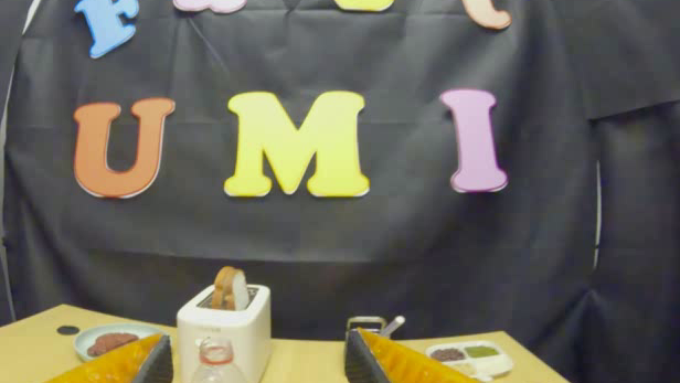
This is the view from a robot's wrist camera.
How far does the white toaster seen at (224, 330) lie from the point of view of this shot? No need to be exact. Reply in plain English.
It's about 431 millimetres away.
Check which of the spot at (402, 44) and the white divided dish seen at (473, 358) is farther from the camera. Reply in plain English.
That would be the spot at (402, 44).
Guess how far the spot at (195, 94) is from the lens. No need to be exact. Reply in plain English.
Its depth is about 872 millimetres.
